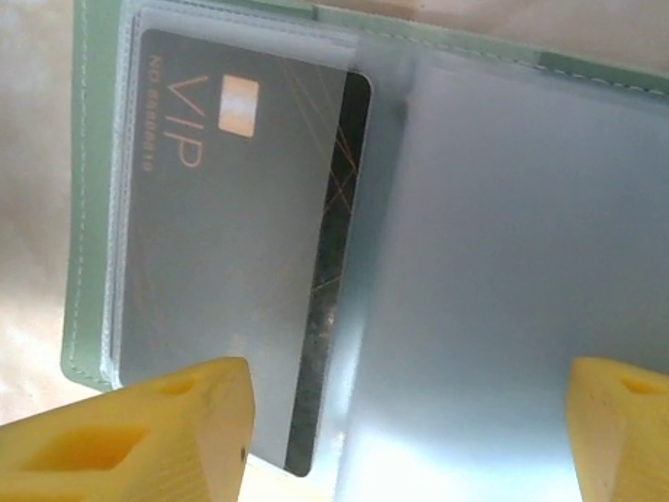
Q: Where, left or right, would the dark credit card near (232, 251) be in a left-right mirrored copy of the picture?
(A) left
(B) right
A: B
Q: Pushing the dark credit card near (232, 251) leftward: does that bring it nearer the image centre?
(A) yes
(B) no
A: B
